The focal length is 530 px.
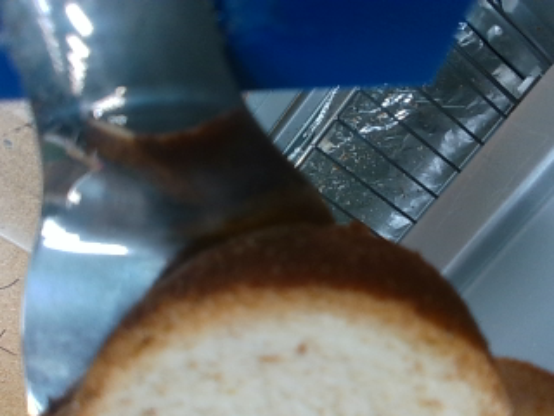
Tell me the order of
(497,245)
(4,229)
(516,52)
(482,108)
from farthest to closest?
(4,229) → (482,108) → (516,52) → (497,245)

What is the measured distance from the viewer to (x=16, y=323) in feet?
1.39

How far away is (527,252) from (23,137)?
0.33 metres

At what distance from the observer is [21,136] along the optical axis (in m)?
0.37

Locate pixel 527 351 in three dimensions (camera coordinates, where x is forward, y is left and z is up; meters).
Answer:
(0.188, -0.085, -0.051)

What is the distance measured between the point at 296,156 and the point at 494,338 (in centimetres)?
17.3

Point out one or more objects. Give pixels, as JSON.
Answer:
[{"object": "toast", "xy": [295, 338]}]

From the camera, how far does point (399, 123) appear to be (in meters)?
0.34

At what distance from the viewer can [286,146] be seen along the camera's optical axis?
0.32 metres

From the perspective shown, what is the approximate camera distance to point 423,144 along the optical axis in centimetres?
34.6

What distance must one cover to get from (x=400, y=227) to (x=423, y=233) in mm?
183

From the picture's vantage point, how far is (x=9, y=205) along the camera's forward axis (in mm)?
388

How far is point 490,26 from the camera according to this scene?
296 mm

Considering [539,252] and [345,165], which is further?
[345,165]

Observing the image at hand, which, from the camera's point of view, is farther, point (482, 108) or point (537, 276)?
point (482, 108)

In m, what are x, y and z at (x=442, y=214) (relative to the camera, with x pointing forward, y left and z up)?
(0.182, -0.054, -0.003)

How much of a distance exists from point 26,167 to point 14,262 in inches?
3.03

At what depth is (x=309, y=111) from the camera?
1.026 ft
